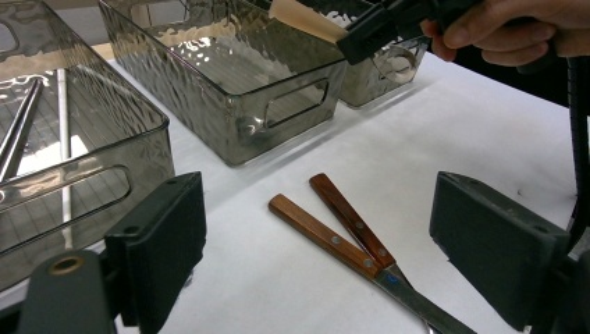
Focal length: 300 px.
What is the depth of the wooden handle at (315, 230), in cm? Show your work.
Real size ~ 9.7 cm
Edge pixels: (271, 199), (377, 274)
Size in pixels = sqrt((377 - 271)**2 + (274 - 199)**2) = 130 px
Depth = focal length * real size / size in pixels = 300 * 9.7 / 130 = 22.4 cm
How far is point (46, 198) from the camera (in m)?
0.165
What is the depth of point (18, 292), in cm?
17.9
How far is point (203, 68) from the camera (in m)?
0.396
